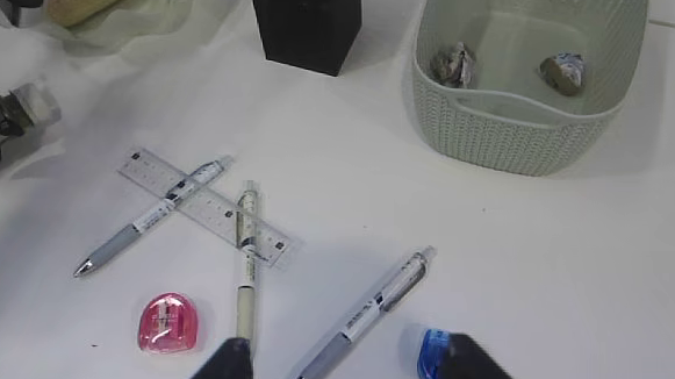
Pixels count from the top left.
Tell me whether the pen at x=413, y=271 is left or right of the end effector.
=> Going by the photo, right.
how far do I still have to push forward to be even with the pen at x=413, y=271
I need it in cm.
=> 26.5 cm along the approach axis.
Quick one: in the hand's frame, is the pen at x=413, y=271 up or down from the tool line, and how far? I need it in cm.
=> It's 12.5 cm down.
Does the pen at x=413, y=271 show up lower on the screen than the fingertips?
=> No.
